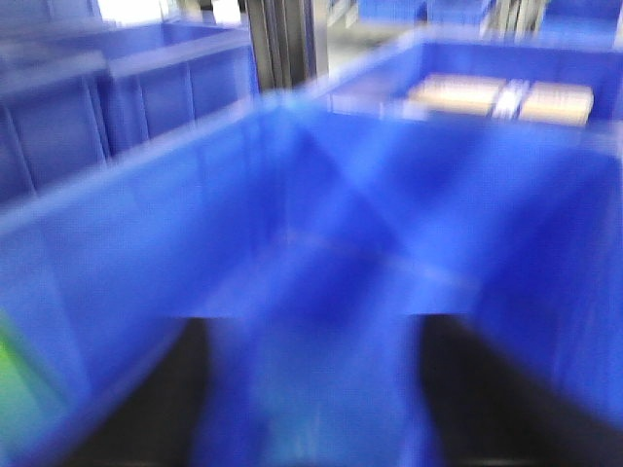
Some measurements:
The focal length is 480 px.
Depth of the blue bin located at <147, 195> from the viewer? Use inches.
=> 13.4
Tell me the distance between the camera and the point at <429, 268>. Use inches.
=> 19.0
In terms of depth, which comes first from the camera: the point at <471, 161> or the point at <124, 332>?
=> point at <124, 332>
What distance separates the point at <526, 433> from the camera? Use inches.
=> 2.8
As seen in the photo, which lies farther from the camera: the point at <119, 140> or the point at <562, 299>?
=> point at <119, 140>
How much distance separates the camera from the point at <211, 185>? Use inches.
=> 15.7
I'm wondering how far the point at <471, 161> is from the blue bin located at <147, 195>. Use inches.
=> 10.6
